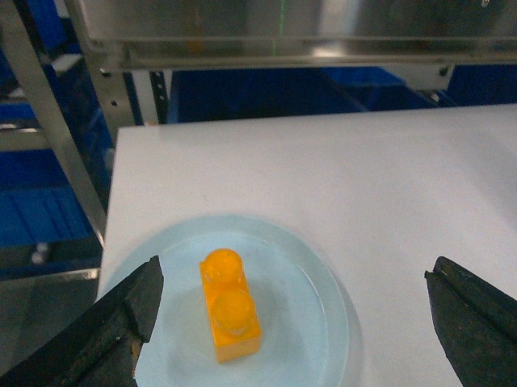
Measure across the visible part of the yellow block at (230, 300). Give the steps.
Physical size: about 7.3 cm
Edge pixels: (220, 249), (241, 356)
Apparent size = sqrt((241 - 220)^2 + (356 - 249)^2) = 109 px
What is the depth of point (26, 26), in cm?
39.4
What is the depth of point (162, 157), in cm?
37.5
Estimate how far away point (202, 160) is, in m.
0.38
